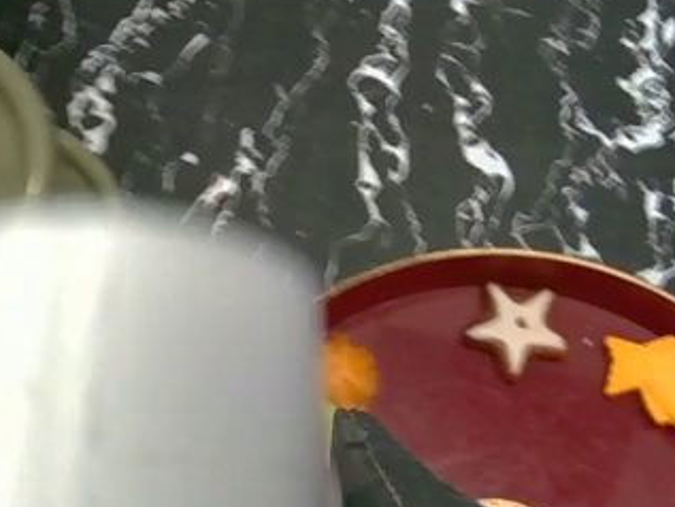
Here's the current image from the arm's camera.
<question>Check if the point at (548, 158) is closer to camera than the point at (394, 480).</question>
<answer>No.</answer>
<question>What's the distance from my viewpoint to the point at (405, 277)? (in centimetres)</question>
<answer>The distance from the camera to the point at (405, 277) is 45.8 cm.</answer>
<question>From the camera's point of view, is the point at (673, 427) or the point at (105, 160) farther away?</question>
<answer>Of the point at (105, 160) and the point at (673, 427), the one farther from the camera is the point at (105, 160).</answer>
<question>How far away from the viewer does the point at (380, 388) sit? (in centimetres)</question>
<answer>In camera coordinates, the point at (380, 388) has a depth of 45.0 cm.</answer>
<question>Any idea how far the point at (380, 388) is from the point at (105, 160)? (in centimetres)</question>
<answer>The Euclidean distance from the point at (380, 388) to the point at (105, 160) measures 19.7 cm.</answer>
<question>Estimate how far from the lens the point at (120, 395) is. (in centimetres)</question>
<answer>From where the picture was taken, the point at (120, 395) is about 8.3 cm away.</answer>
